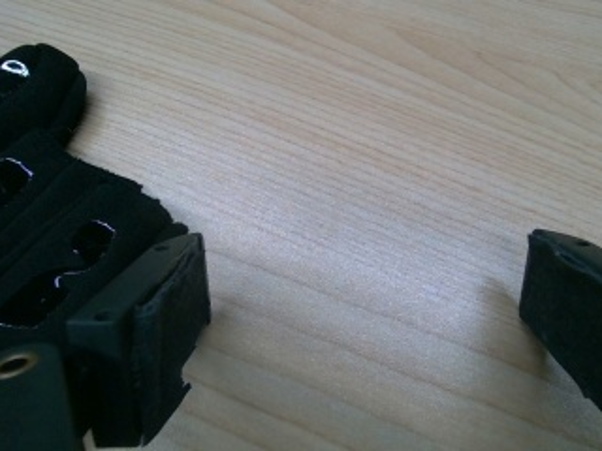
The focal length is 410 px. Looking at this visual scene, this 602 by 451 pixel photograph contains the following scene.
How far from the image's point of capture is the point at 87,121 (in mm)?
141

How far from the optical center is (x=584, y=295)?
0.067 metres

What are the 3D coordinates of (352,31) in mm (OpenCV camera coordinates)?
(20, -75, 155)

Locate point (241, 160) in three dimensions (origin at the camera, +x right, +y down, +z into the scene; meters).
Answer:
(-0.018, -0.020, 0.129)

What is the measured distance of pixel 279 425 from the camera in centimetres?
9.3

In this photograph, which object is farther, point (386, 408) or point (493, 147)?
point (493, 147)

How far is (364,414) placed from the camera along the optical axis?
0.303 feet

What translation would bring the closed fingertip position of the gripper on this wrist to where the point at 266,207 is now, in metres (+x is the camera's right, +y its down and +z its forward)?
(-0.027, -0.012, 0.009)

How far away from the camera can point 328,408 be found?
0.094m

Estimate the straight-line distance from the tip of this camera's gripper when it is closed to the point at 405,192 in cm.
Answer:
2.3

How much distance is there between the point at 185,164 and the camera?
0.425 feet

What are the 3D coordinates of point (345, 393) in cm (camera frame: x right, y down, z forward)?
(1.0, 3.9, 9.5)

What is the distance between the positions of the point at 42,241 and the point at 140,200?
0.079 feet

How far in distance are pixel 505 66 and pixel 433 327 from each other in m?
0.102

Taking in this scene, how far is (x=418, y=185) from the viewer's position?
0.395ft

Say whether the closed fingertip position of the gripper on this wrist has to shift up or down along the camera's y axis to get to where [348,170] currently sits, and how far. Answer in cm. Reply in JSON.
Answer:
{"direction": "up", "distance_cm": 2.3}

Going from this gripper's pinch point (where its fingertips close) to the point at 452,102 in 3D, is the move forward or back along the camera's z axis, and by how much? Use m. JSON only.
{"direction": "forward", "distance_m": 0.024}

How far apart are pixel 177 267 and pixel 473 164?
0.305ft

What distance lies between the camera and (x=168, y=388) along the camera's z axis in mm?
70

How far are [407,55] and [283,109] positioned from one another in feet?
0.170

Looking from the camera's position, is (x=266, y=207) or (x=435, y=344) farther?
(x=266, y=207)

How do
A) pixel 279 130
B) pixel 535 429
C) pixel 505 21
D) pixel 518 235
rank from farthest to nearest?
pixel 505 21, pixel 279 130, pixel 518 235, pixel 535 429

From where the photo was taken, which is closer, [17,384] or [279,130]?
[17,384]

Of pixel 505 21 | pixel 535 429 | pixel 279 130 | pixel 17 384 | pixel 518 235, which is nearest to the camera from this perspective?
pixel 17 384

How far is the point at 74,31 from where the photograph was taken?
0.163 metres

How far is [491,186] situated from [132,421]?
0.108 metres

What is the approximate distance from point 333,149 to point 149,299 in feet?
0.261
